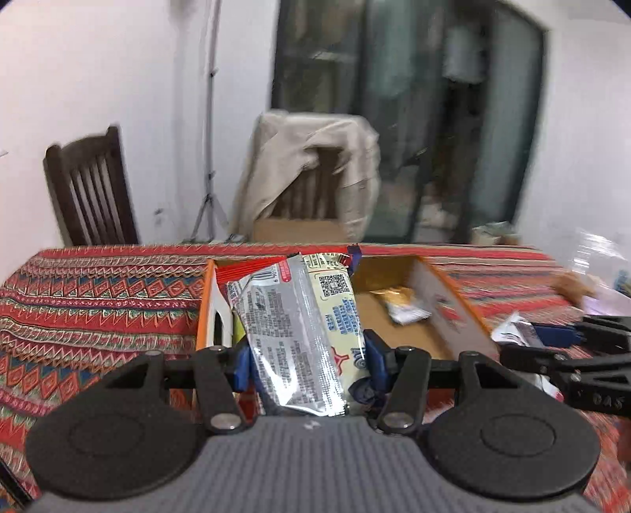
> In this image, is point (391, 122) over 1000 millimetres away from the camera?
Yes
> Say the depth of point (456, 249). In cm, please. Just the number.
63.0
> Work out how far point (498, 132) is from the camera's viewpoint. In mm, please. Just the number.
1856
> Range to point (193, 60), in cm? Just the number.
126.6
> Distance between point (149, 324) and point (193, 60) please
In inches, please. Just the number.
62.8
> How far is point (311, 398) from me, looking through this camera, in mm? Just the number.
109
